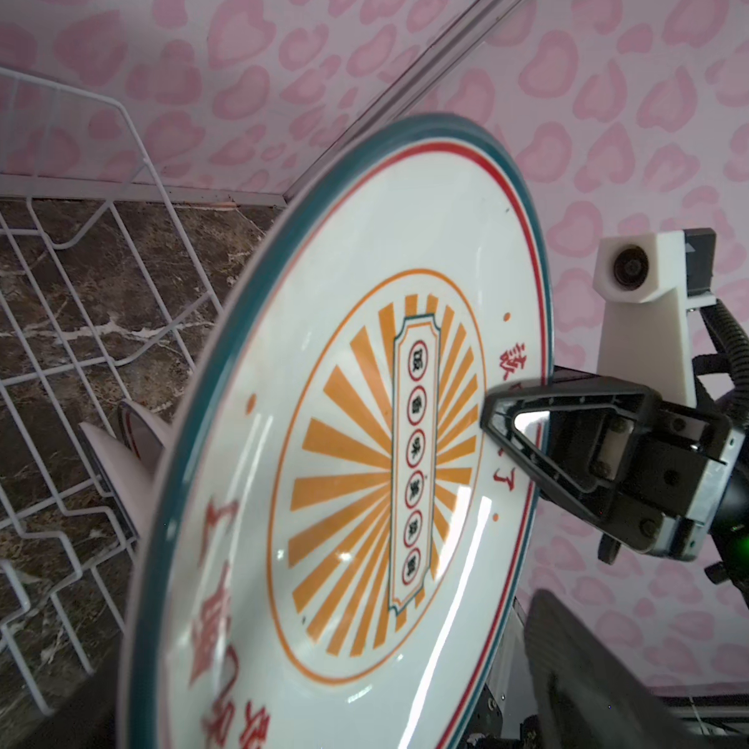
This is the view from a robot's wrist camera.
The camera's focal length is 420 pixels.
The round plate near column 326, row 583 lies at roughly 4.8 inches from the camera.
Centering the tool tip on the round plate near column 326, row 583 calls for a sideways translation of 0.4 inches to the left.
